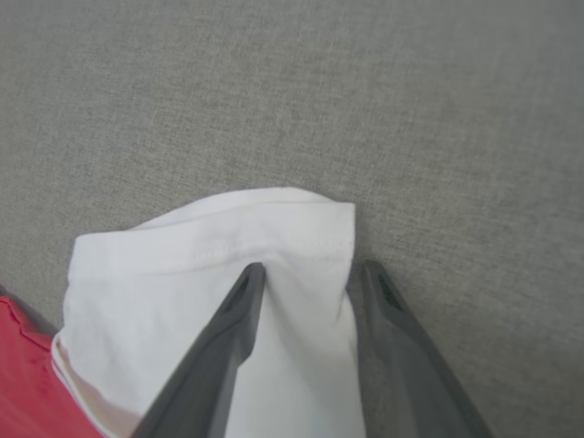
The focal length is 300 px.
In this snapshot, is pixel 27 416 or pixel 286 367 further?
pixel 27 416

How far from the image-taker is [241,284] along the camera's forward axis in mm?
97

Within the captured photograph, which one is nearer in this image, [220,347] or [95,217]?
[220,347]

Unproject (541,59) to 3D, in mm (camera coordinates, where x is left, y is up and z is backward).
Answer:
(-72, 46, -81)

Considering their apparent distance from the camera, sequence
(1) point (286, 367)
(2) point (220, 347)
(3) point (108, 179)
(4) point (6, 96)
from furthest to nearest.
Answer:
(4) point (6, 96)
(3) point (108, 179)
(1) point (286, 367)
(2) point (220, 347)

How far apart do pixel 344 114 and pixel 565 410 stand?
0.10 meters

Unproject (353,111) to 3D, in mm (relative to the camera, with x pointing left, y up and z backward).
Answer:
(-21, 37, -101)

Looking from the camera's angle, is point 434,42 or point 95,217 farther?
point 95,217

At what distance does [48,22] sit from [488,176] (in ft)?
0.87

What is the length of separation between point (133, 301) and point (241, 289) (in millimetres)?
62

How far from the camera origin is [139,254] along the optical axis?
0.13 meters

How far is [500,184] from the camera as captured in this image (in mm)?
82

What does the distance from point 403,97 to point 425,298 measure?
0.06 meters

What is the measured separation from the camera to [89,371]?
13.5 cm

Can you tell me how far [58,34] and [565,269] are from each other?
27.3 cm

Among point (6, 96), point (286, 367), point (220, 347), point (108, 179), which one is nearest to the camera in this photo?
point (220, 347)

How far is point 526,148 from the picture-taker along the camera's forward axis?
0.262 feet

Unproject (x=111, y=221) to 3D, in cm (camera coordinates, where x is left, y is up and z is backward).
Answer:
(8.3, -0.1, -14.1)

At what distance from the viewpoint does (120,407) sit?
0.13 m

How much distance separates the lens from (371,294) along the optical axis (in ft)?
0.28

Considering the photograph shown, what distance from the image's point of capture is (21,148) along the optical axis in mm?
182

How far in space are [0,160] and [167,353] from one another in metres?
0.18

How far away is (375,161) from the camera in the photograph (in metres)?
0.10
